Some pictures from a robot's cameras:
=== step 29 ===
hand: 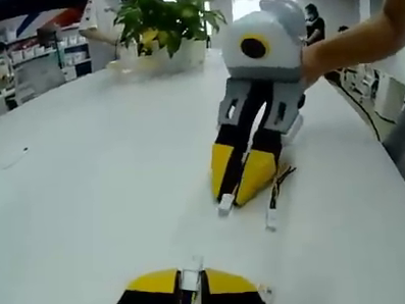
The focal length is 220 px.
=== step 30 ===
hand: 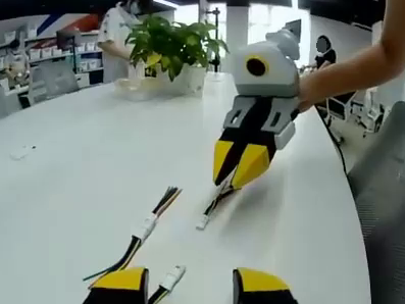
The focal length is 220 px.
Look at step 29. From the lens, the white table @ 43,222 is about 6.2 inches away.
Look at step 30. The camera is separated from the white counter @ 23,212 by 7.5 inches.
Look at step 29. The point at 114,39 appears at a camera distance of 41.7 inches.
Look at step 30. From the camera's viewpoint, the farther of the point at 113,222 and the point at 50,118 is the point at 50,118.
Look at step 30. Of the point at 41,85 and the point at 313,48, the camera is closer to the point at 41,85.
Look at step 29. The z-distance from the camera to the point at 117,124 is 13.5 inches.
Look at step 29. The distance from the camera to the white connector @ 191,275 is 4.4 inches.
